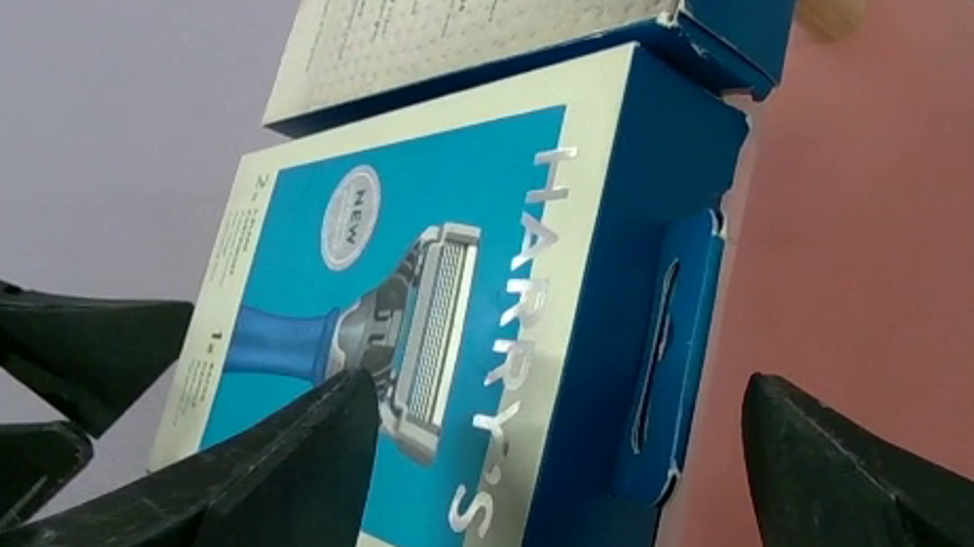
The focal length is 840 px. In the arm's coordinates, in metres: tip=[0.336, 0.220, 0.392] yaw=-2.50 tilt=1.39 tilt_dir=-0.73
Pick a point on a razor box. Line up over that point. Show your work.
Razor box: pixel (501, 248)
Spot straight below the gripper: (543, 376)
Gap right in the image ≈ -0.007 m
Gap up in the image ≈ 0.027 m
Image right, in the arm's axes = (cos(yaw), sin(yaw)) = (cos(-2.50), sin(-2.50)) = (-0.801, -0.598)
Image up, in the arm's axes = (-sin(yaw), cos(yaw)) = (0.598, -0.801)
Move = gap right × image right + gap up × image up = -0.007 × (-0.801, -0.598) + 0.027 × (0.598, -0.801) = (0.022, -0.017) m
Target = tip + move = (0.336, 0.220) + (0.022, -0.017) = (0.358, 0.203) m
Distance to move = √(0.022² + (-0.017)²) = 0.028 m
Already lined up (within 0.02 m)? 0.028 ≥ 0.02, so no
